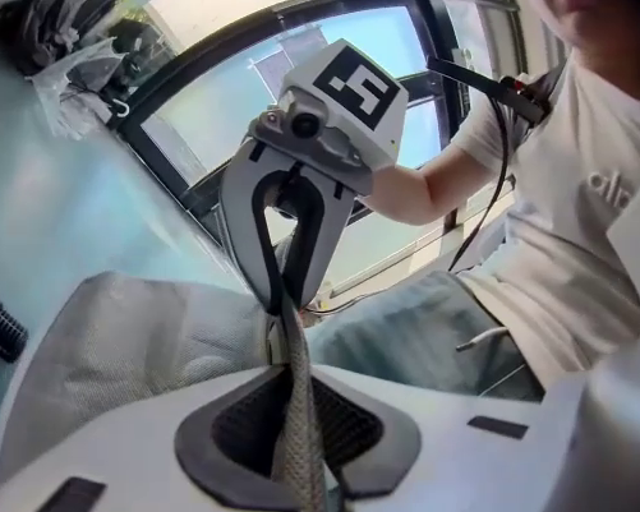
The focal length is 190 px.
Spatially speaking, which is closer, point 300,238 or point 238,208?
point 238,208

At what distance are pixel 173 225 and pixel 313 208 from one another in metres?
1.322

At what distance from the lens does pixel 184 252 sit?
1.047 m

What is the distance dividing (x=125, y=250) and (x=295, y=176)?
95.5 centimetres

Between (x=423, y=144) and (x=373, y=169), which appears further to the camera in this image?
(x=423, y=144)

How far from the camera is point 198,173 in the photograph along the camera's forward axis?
47.50 inches

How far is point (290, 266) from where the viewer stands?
0.448 ft

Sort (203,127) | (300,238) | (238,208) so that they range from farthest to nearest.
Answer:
1. (203,127)
2. (300,238)
3. (238,208)

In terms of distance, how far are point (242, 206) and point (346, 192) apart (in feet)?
0.274

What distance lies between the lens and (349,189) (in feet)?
0.514

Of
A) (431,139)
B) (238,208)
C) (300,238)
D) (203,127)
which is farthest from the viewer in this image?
(431,139)

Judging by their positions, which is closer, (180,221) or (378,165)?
(378,165)

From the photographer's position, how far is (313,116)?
11.8 centimetres

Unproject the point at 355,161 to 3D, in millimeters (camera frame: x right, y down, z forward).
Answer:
(31, -78, 155)

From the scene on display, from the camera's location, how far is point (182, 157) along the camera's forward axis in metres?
1.100

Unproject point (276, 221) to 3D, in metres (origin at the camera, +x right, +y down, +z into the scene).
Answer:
(-0.385, -0.316, 1.695)

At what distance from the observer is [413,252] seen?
2.661 m

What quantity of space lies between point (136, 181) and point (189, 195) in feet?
1.392

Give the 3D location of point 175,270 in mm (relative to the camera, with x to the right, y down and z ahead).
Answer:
(-799, 65, 891)

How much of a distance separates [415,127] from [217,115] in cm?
170.1

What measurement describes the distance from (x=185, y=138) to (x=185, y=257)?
840 millimetres

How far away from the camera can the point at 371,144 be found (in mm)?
139

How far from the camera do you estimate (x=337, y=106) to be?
0.123m
